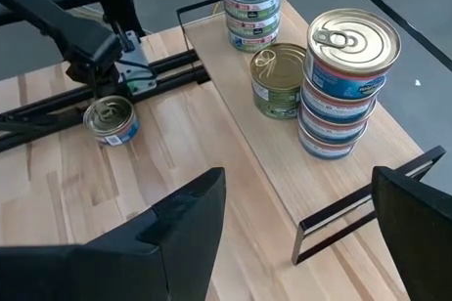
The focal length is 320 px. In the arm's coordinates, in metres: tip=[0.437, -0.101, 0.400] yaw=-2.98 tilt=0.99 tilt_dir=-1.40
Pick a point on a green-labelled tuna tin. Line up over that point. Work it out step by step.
Green-labelled tuna tin: at (277, 63)
Spot straight below the gripper: below the image
Offset right in the image ≈ -0.009 m
Offset up in the image ≈ 0.265 m
Image right, in the arm's axes = (cos(yaw), sin(yaw)) = (cos(-2.98), sin(-2.98)) = (-0.987, -0.161)
Image up, in the arm's axes = (-sin(yaw), cos(yaw)) = (0.161, -0.987)
Move = offset right · image right + offset up · image up = -0.009 · (-0.987, -0.161) + 0.265 · (0.161, -0.987) = (0.052, -0.260) m
New position = tip + move = (0.437, -0.101) + (0.052, -0.260) = (0.489, -0.361) m
Length of the move = √(0.052² + (-0.260)²) = 0.265 m
Lined up before the move (within 0.02 m)? 0.265 ≥ 0.02, so no
